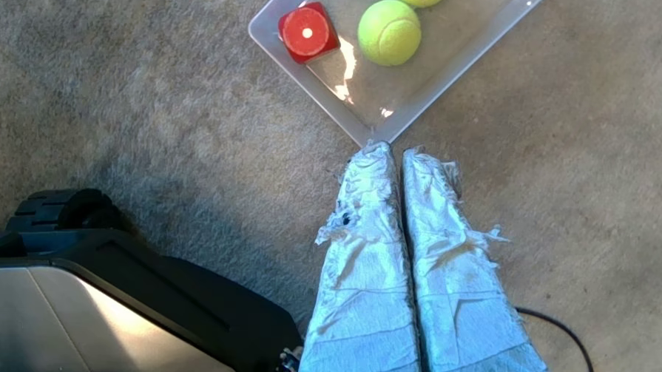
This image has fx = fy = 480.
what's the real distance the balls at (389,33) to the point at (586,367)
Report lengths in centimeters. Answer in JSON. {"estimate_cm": 51.9}
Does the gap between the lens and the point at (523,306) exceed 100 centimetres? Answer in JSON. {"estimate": false}
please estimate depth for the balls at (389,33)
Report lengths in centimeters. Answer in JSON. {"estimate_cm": 46.1}
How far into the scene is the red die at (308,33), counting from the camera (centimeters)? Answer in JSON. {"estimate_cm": 47.9}
